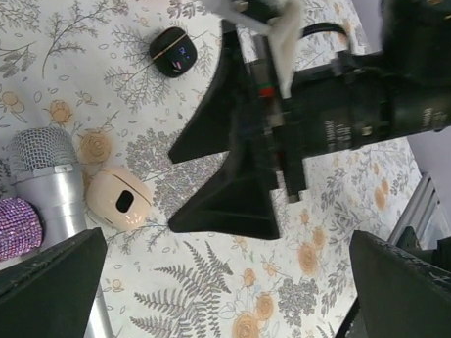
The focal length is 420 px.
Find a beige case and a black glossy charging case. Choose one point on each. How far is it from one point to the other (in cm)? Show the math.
Beige case: pixel (119, 200), depth ~ 33.4 cm
Black glossy charging case: pixel (171, 51), depth ~ 41.1 cm
Offset across the image ~ 14.6 cm
Depth offset = 41.1 - 33.4 = 7.7 cm
Total distance = sqrt(offset across the image**2 + depth offset**2) = sqrt(14.6**2 + 7.7**2) = 16.5 cm
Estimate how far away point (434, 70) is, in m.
0.21
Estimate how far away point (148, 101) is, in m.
0.41
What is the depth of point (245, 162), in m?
0.24
